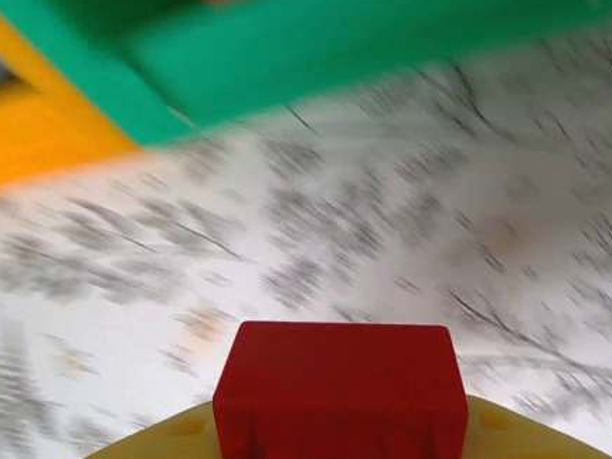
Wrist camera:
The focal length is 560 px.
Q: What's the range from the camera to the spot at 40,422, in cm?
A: approx. 21.8 cm
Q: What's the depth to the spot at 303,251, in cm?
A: approx. 16.3 cm
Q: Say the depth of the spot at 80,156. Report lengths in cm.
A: approx. 14.7 cm
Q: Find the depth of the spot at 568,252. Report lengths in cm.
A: approx. 13.6 cm
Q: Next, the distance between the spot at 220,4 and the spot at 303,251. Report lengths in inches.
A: approx. 3.0 in
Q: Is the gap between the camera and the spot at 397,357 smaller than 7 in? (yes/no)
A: yes
